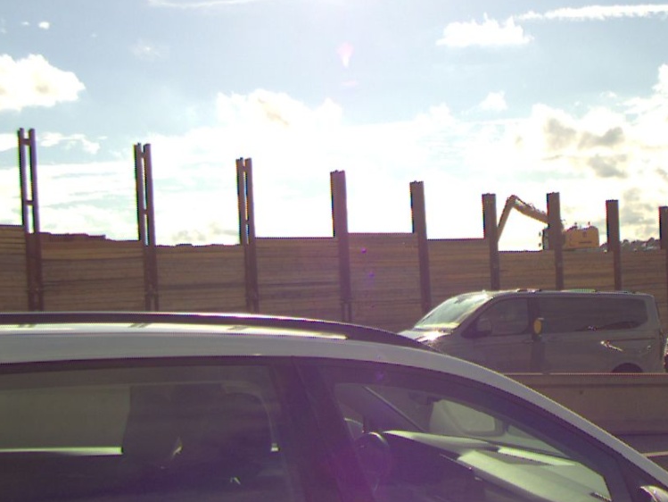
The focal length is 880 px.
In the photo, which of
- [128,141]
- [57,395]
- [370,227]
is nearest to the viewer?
[57,395]

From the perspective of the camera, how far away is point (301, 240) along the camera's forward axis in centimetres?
2698

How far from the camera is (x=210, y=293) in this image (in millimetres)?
25406

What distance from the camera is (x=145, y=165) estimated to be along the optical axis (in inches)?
970

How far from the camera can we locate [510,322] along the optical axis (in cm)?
1373

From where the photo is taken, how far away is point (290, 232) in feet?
87.9

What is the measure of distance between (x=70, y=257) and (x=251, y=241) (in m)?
5.23

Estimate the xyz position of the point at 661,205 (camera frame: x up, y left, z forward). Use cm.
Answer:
(175, -1337, 3547)

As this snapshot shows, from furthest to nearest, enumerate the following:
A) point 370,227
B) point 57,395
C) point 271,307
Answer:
point 370,227 → point 271,307 → point 57,395

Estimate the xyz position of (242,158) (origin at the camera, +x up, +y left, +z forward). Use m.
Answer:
(2.57, 2.66, 26.17)

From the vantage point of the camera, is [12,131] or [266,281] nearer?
[12,131]

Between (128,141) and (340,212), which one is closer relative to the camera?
(128,141)

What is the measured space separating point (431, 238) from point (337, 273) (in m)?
3.81

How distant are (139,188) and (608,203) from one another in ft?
60.6

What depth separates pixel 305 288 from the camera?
26978mm

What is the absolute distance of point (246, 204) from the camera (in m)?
26.0

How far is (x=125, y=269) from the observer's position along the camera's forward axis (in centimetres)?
2424

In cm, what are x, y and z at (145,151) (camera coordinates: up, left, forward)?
(262, 518, 2489)

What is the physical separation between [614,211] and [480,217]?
21.5ft

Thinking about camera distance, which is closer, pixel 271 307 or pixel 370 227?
pixel 271 307

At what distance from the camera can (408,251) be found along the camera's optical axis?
1144 inches

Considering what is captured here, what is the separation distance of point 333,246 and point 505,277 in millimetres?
7097

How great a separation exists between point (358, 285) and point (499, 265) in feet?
19.6
